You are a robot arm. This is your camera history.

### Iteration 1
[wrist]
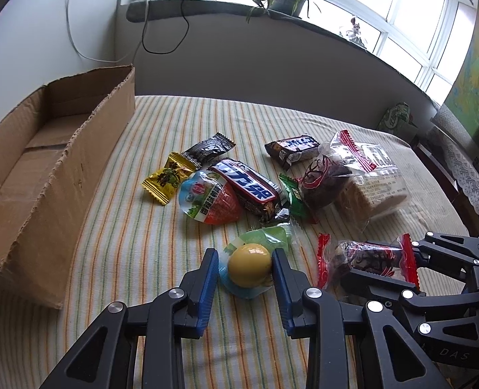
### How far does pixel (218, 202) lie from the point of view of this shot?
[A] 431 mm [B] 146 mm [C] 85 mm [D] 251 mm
B

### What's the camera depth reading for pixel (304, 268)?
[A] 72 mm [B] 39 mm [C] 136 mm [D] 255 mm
C


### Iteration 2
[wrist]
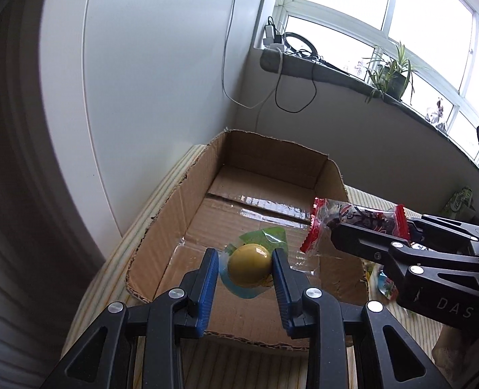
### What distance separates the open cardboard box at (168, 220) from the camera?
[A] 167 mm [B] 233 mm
A


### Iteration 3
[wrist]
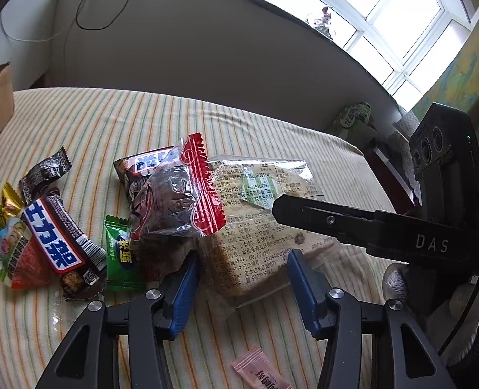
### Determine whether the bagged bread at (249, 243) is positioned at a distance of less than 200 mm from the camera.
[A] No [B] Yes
B

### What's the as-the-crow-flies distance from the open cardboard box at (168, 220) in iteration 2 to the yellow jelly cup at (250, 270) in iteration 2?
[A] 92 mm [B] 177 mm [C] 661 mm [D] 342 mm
A

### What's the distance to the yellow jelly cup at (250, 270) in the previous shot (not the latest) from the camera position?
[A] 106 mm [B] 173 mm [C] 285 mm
A

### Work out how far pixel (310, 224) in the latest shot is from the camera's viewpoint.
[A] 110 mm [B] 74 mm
A

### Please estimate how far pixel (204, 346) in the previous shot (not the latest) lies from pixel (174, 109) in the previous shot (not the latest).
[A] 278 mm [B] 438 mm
A

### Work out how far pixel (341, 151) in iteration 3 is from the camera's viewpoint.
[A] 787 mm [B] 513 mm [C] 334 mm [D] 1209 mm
C

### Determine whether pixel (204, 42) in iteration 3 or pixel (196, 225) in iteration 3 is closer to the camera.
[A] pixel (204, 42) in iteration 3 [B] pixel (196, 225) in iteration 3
B

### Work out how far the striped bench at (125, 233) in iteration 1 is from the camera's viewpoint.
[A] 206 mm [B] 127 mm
B

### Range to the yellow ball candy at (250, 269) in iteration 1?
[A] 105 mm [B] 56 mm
A

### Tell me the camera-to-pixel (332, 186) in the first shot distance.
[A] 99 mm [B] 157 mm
B

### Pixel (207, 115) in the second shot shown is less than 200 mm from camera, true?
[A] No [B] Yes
A

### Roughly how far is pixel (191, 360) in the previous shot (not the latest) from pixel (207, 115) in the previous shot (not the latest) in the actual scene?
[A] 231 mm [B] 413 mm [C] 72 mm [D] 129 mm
B

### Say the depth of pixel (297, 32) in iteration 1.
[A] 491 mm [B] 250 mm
A

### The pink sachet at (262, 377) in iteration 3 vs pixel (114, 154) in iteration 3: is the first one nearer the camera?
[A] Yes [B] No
A

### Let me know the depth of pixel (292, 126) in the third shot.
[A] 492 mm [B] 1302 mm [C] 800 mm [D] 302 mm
D

